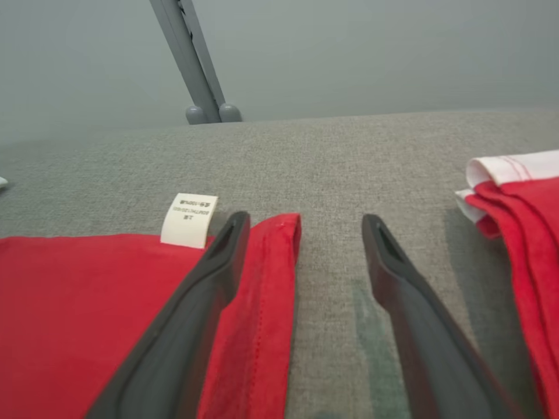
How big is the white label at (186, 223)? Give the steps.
True span ≈ 2.9 cm
Endpoints: (181, 245), (195, 194)
Span in the image = sqrt((195 - 181)^2 + (245 - 194)^2) = 53 px
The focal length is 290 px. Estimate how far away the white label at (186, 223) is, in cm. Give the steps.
Depth = focal length * true span / span in the image = 290 * 2.9 / 53 = 15.9 cm
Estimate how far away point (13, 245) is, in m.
0.162
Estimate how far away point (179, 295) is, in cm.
7.1
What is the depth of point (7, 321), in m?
0.133
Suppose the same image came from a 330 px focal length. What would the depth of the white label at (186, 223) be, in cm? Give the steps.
Depth = focal length * true span / span in the image = 330 * 2.9 / 53 = 18.1 cm
